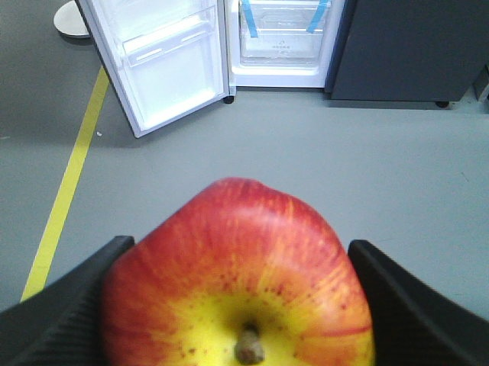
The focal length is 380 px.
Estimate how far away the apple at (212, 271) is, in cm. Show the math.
True size ≈ 6.2 cm
Edge pixels: (109, 271), (354, 271)
Size in pixels = 354 − 109 = 245 px
Depth = focal length × true size / size in pixels = 380 × 6.2 / 245 = 9.6 cm
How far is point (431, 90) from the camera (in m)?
1.34
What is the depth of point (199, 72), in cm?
124.8
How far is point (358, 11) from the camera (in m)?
1.08
